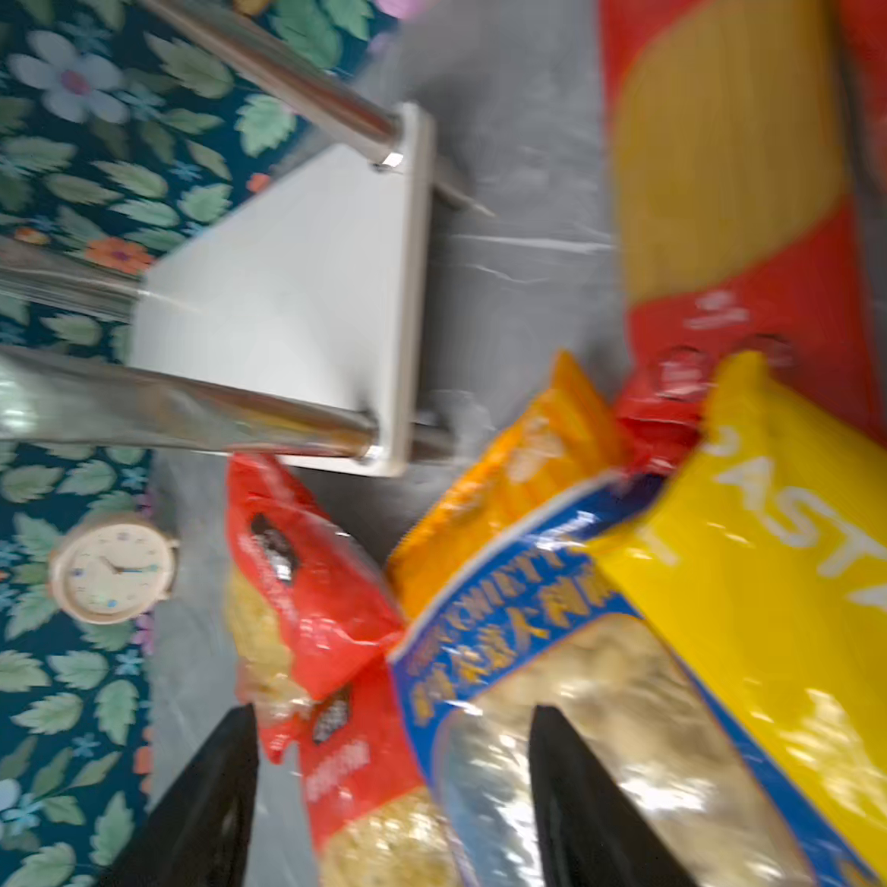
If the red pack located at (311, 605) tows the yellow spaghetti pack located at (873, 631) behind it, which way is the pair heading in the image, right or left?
left
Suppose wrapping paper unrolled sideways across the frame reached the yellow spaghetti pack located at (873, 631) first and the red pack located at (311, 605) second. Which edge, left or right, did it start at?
right
